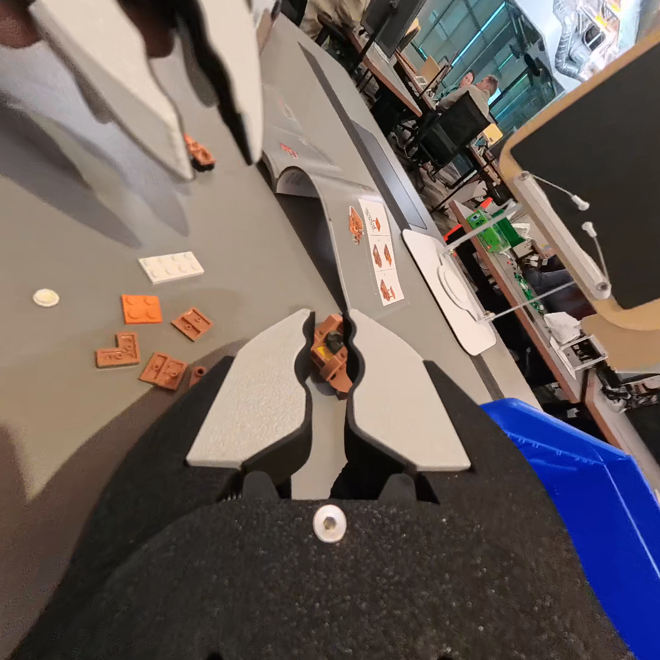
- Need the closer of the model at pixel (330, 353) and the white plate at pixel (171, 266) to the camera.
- It looks like the white plate is nearer.
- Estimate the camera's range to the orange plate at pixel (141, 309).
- Around 0.146 metres.
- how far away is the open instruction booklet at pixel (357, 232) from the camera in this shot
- It's roughly 0.279 metres from the lens.
